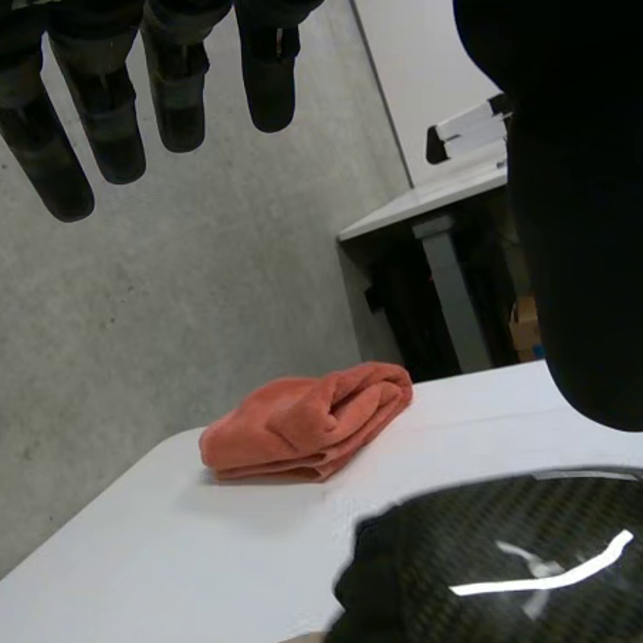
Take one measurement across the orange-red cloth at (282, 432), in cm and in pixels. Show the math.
True span: about 23.3 cm
Opposite edges: (200, 448), (401, 411)
Span in the image = sqrt((401 - 200)^2 + (448 - 411)^2) = 204 px
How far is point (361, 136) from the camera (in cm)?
216.2
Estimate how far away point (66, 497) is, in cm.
73.7
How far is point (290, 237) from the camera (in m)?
1.465
